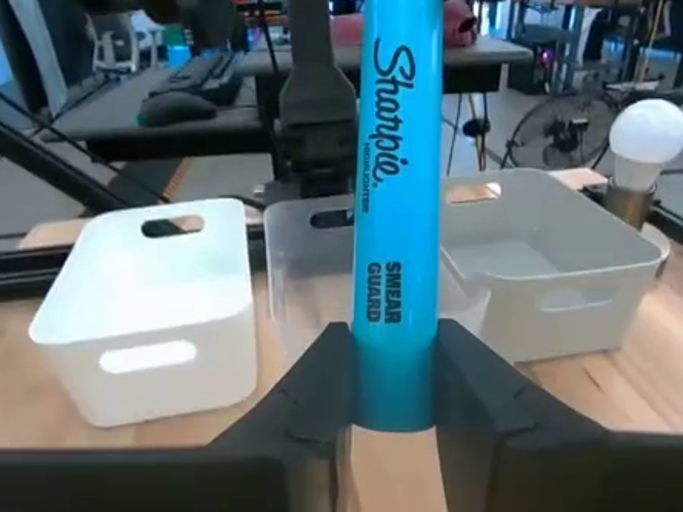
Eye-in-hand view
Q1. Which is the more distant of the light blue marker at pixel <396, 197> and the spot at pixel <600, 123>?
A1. spot at pixel <600, 123>

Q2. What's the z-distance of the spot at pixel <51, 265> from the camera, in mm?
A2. 501

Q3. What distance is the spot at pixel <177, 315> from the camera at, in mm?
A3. 438

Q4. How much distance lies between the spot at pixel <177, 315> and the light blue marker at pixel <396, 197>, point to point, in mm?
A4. 376

